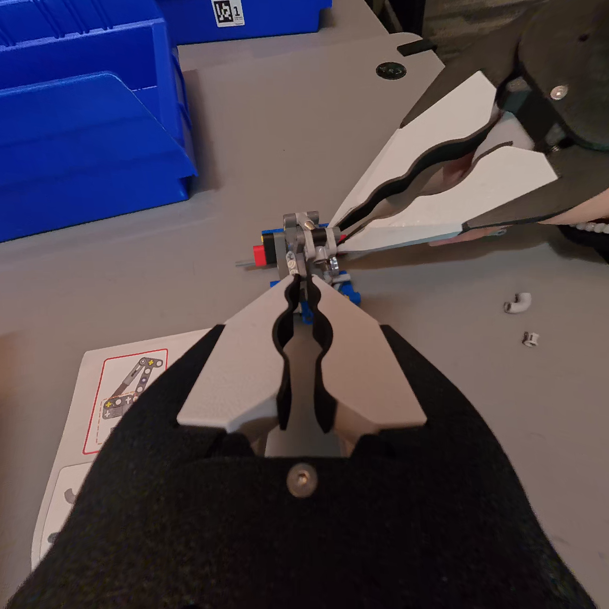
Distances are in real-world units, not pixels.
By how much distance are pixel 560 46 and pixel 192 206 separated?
0.25m

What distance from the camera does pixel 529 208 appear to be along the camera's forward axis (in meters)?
0.12

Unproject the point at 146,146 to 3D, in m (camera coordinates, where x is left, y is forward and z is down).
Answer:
(0.111, 0.179, -0.111)

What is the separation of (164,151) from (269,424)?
0.675 ft

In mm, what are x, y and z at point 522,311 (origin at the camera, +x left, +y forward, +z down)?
(-154, 180, 5)

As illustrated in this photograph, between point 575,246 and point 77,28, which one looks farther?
point 77,28

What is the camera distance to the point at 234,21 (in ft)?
1.23

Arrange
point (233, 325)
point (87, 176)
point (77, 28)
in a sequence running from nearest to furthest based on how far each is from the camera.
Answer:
1. point (233, 325)
2. point (87, 176)
3. point (77, 28)

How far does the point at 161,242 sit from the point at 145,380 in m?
0.12

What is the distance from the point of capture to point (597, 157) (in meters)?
0.11

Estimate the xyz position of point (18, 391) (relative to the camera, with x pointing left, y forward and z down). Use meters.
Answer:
(0.196, 0.175, 0.060)

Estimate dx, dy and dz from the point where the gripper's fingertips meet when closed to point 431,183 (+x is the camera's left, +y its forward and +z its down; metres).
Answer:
(-0.114, 0.078, -0.095)

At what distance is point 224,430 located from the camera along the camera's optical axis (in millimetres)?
63

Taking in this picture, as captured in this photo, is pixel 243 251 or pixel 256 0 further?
pixel 256 0

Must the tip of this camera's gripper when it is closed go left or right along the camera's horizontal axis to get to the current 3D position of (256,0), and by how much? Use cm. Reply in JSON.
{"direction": "left", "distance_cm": 6.7}

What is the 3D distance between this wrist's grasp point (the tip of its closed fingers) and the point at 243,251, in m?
0.09

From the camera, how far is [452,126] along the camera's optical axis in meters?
0.12

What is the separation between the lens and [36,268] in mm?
213

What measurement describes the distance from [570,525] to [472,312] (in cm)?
12.5

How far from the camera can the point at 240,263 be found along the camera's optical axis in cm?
20.3

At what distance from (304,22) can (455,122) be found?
1.412ft

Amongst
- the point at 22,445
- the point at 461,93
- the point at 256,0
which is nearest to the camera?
the point at 461,93

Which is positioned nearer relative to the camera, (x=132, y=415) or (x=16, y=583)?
(x=132, y=415)

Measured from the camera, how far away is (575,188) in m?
0.11

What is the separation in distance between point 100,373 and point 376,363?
0.19 m

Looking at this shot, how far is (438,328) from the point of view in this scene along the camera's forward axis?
18.3 cm

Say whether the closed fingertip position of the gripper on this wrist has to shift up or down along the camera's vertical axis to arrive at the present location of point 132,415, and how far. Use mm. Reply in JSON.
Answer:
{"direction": "down", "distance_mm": 43}
